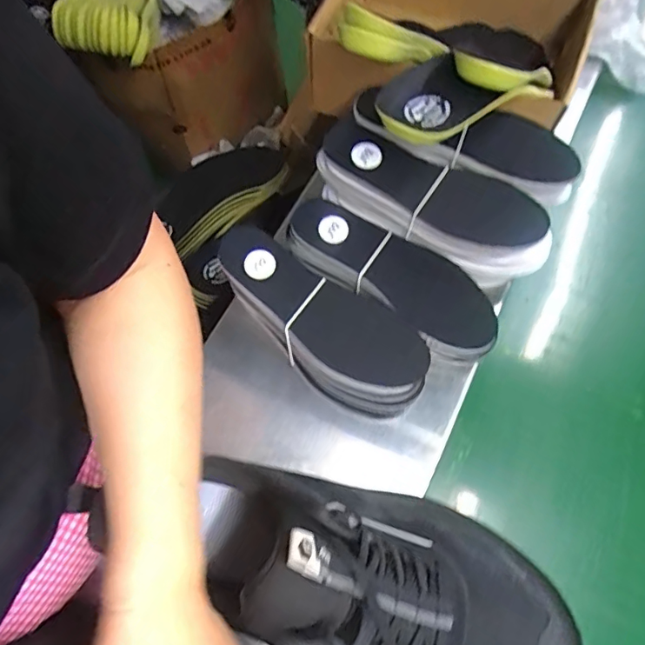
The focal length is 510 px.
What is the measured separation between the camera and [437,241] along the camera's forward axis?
457 mm

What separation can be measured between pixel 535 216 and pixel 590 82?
0.31m

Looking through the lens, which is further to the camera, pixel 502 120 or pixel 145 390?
pixel 502 120

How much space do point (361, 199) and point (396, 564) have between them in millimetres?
311

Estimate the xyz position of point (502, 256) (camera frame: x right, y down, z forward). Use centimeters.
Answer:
(15.8, -5.8, 44.7)

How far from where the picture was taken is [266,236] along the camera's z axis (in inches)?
18.61

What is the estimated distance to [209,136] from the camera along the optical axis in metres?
1.30

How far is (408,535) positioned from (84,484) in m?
0.21

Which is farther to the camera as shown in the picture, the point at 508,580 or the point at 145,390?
the point at 508,580

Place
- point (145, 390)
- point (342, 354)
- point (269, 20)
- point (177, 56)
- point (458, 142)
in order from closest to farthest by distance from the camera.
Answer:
point (145, 390) < point (342, 354) < point (458, 142) < point (177, 56) < point (269, 20)

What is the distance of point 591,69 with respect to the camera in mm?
625

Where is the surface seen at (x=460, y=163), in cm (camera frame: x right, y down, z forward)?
(12.9, -14.9, 48.0)

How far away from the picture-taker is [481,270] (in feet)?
1.53

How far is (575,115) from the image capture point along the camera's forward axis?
0.71 metres

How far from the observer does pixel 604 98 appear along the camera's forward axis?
0.70 metres

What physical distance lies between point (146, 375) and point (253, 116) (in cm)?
132.1

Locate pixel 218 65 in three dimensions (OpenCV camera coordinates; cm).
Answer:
(-24.1, -59.7, 118.7)

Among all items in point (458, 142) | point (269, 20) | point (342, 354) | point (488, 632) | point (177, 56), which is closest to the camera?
point (488, 632)

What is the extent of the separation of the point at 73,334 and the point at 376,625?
23.4 centimetres

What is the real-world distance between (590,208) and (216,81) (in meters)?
0.87

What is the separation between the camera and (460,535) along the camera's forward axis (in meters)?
0.36

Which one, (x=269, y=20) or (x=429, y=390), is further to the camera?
(x=269, y=20)

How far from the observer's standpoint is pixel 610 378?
3.060ft
